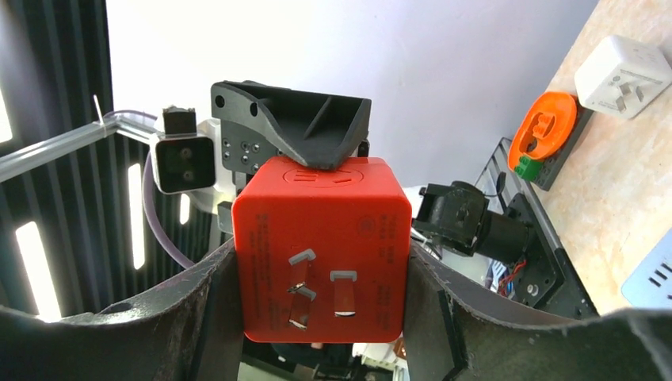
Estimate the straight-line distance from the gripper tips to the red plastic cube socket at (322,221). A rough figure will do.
0.04 m.
